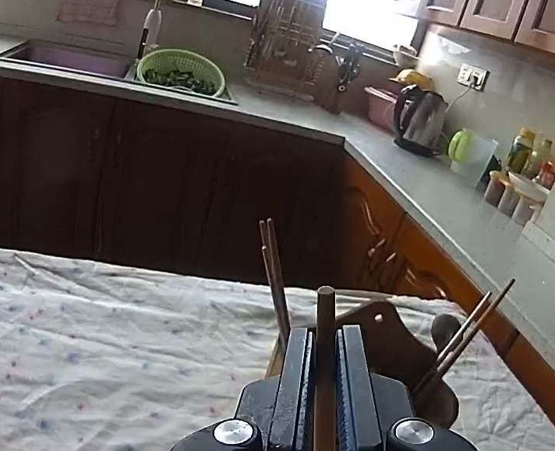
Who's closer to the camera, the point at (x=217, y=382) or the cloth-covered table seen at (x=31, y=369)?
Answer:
the cloth-covered table seen at (x=31, y=369)
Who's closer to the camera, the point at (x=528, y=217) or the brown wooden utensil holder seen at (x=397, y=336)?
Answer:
the brown wooden utensil holder seen at (x=397, y=336)
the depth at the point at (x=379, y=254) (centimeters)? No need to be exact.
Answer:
121 cm
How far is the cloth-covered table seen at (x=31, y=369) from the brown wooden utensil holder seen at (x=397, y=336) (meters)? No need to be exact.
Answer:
0.35 m
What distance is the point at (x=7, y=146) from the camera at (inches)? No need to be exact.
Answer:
50 in
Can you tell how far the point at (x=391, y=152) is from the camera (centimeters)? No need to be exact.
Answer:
151 cm
